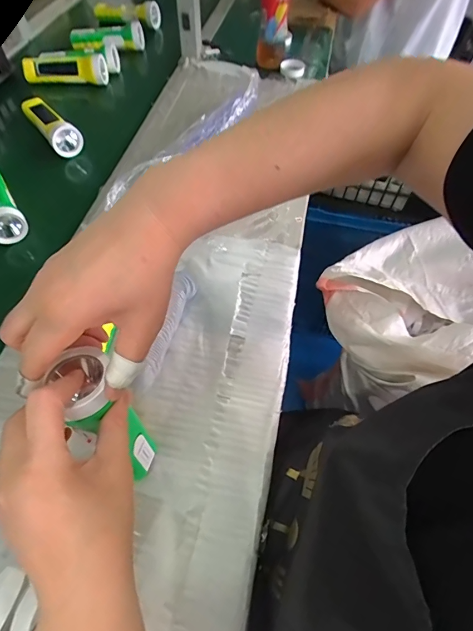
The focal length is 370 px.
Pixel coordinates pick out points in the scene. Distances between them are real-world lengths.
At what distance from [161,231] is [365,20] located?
3.863ft

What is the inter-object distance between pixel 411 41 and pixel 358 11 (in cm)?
16.7

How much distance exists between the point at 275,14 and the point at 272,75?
4.12 inches

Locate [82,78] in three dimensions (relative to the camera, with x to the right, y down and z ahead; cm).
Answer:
(-32.9, -50.6, 78.8)

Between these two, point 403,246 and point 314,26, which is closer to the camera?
point 403,246

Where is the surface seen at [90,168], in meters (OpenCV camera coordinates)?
(-0.278, -0.279, 0.704)

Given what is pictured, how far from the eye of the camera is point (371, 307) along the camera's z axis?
0.598m

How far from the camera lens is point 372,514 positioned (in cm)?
20.7

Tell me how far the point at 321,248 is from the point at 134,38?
67.4 cm

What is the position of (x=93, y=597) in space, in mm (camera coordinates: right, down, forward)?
(-78, 155, 202)

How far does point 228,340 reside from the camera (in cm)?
45.8

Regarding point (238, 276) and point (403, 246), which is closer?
point (238, 276)

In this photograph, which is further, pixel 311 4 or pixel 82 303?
pixel 311 4

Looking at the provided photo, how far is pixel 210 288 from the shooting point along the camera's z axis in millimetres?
505

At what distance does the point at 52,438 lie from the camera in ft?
0.693

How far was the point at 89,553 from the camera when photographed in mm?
206

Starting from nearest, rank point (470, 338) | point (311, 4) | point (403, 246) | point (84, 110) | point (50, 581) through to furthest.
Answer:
point (50, 581)
point (470, 338)
point (403, 246)
point (84, 110)
point (311, 4)

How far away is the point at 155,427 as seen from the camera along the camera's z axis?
0.404m

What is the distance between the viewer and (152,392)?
1.387 ft

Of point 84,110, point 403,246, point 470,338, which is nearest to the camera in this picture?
point 470,338

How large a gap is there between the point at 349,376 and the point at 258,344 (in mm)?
399

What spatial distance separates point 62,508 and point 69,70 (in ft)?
2.948

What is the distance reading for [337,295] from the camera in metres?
0.634
